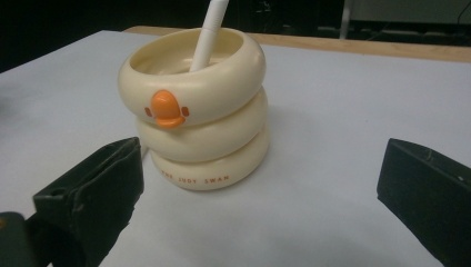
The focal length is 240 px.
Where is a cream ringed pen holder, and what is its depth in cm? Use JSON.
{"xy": [198, 108], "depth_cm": 13.5}
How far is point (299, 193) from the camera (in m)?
0.182
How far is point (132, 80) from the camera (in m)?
0.141
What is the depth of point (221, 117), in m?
0.148
